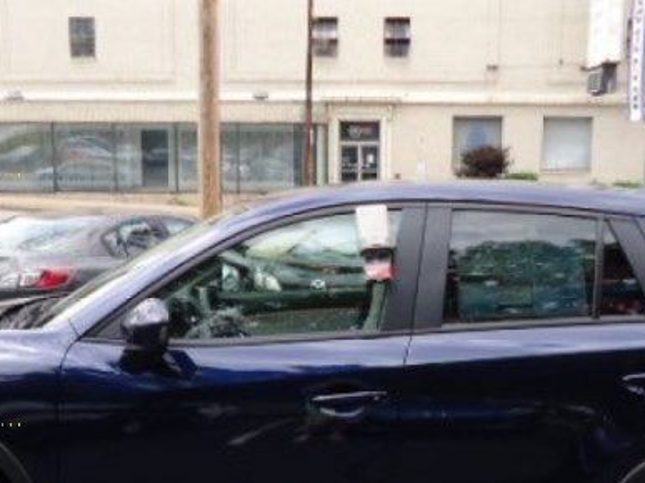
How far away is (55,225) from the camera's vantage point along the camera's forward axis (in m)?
8.98

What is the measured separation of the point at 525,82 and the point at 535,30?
6.07 ft

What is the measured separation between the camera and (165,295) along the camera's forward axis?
336cm

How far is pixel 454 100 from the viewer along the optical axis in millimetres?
36273

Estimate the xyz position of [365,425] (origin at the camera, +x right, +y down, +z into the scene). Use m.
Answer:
(0.14, 0.60, 3.13)

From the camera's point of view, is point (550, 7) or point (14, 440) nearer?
point (14, 440)

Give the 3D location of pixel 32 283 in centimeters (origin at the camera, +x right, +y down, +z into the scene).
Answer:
(-240, 36, 806)

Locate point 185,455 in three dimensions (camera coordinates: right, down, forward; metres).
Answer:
(-0.45, 0.71, 3.16)

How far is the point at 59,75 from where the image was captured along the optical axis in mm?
35815

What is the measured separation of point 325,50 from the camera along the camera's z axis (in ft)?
119

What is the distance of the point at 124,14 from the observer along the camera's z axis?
35.8 metres

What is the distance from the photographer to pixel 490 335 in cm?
322

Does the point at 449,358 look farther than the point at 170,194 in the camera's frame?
No

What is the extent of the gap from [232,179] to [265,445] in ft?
107

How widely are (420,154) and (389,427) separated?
111 feet

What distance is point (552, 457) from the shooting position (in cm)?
313

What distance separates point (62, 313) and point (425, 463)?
1386mm

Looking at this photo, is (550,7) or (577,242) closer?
(577,242)

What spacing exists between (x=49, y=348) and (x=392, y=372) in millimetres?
1154

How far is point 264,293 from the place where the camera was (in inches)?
135

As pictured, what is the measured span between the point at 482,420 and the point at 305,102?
32.2 meters
